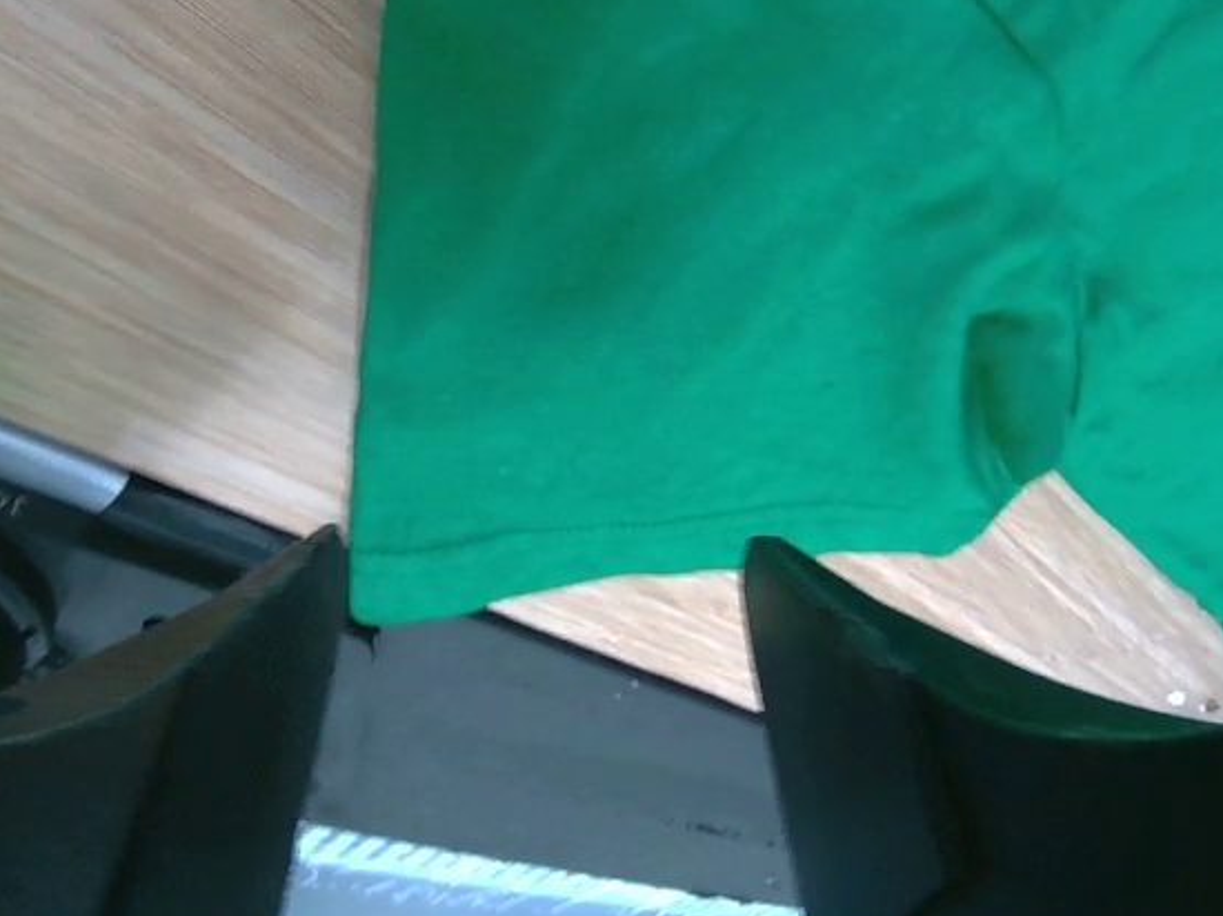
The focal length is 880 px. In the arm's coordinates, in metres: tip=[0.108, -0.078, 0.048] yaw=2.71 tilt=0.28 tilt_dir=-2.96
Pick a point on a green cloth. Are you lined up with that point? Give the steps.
Green cloth: at (812, 227)
Where the gripper would land: (504, 413)
Offset right in the picture ~ 0.060 m
Offset up in the picture ~ 0.035 m
Picture right, in the arm's axes = (cos(yaw), sin(yaw)) = (cos(2.71), sin(2.71)) = (-0.908, 0.418)
Picture up, in the arm's axes = (-sin(yaw), cos(yaw)) = (-0.418, -0.908)
Move = offset right * picture right + offset up * picture up = 0.060 * (-0.908, 0.418) + 0.035 * (-0.418, -0.908) = (-0.069, -0.007) m
New position = tip + move = (0.108, -0.078) + (-0.069, -0.007) = (0.039, -0.085) m
Length of the move = sqrt((-0.069)**2 + (-0.007)**2) = 0.069 m
Lined up (within 0.02 m)? 0.069 >= 0.02, so no
